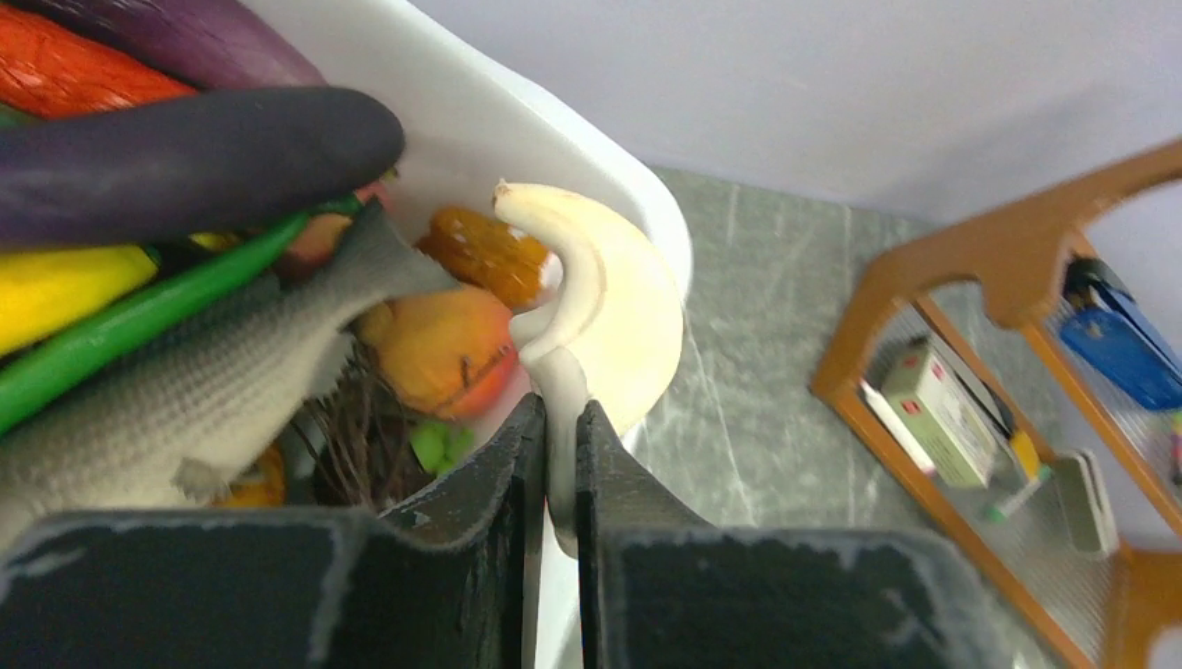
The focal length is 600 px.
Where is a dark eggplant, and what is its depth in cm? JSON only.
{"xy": [215, 160], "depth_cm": 19.7}
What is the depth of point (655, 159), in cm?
47.5
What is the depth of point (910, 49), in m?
0.385
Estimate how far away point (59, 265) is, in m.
0.193
